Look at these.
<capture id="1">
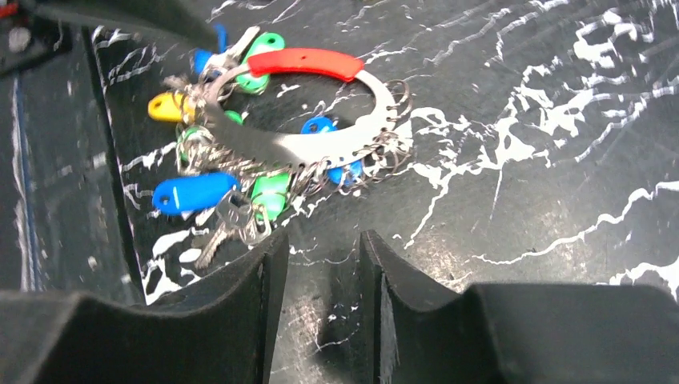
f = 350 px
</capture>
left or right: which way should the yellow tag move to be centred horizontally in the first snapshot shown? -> right
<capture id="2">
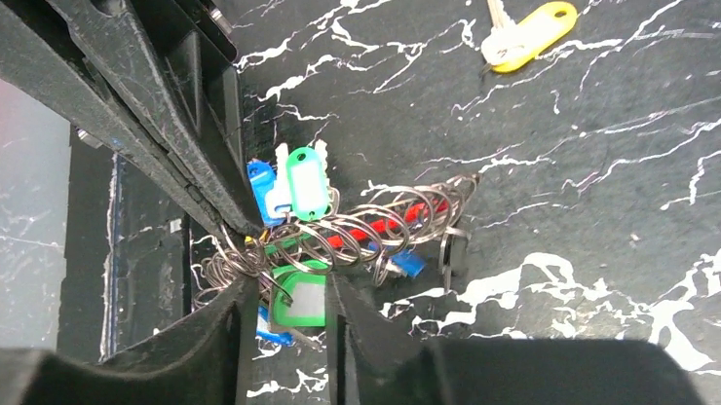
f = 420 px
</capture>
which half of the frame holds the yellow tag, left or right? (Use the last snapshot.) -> right
